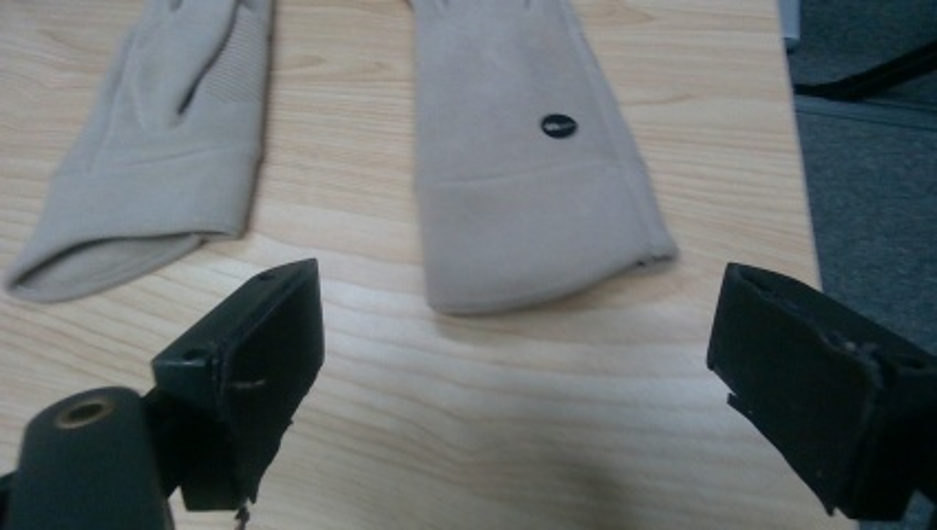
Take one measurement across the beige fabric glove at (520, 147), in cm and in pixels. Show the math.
True size ≈ 8.5 cm
Edge pixels: (419, 159), (630, 136)
Size in pixels = √((630 - 419)² + (159 - 136)²) = 212 px
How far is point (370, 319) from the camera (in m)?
0.164
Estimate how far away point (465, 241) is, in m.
0.167
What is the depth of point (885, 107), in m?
1.085
